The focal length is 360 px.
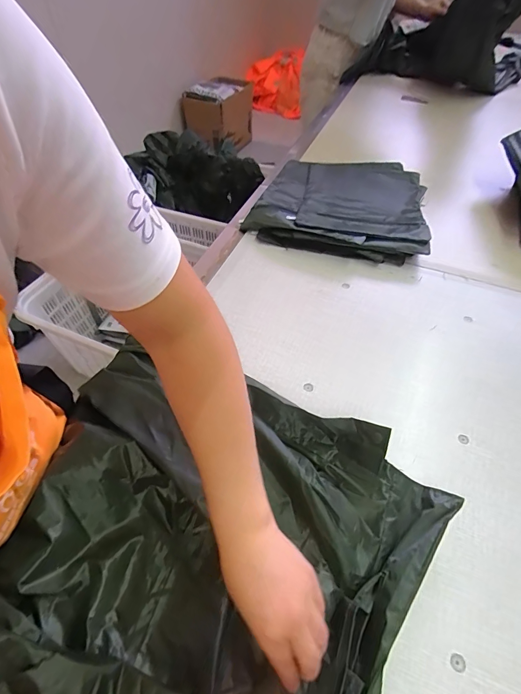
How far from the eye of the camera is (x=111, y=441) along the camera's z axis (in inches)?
15.98

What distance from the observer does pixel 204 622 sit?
13.64 inches

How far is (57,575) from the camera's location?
14.20 inches

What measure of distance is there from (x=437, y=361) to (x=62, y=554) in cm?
55.4

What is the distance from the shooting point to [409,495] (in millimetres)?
431

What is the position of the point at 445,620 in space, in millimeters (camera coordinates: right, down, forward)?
(188, 278, 362)

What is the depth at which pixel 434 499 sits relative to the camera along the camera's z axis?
1.353 feet

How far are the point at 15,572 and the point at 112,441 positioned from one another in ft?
0.482

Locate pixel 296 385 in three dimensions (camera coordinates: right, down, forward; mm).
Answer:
(53, 57, 540)

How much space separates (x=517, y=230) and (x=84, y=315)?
1.408 m

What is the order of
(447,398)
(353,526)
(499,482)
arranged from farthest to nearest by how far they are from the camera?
(447,398) → (499,482) → (353,526)

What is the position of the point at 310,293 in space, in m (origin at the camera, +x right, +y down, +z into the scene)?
(0.090, -0.096, 0.653)

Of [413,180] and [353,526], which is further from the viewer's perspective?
[413,180]

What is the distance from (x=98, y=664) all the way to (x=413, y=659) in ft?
0.946

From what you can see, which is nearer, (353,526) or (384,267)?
(353,526)

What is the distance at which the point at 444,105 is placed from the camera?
1.379 meters

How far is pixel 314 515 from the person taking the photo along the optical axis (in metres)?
0.393

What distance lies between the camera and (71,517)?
0.386 metres

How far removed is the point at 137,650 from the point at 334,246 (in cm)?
66.5

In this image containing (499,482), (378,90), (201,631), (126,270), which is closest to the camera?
(126,270)

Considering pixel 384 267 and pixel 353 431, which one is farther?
pixel 384 267

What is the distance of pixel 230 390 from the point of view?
315mm

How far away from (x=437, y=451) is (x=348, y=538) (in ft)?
0.590
